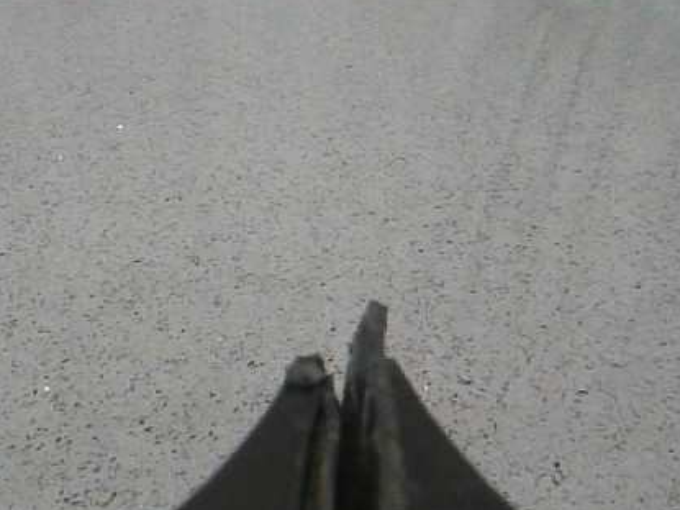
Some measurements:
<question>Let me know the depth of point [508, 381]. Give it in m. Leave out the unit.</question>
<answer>0.335</answer>
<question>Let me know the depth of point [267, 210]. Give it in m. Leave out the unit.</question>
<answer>0.441</answer>
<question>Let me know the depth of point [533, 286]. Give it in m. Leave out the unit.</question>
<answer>0.387</answer>
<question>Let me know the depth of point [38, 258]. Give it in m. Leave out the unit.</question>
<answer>0.405</answer>
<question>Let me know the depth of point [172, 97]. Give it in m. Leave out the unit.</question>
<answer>0.561</answer>
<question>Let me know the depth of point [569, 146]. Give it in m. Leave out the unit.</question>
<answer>0.505</answer>
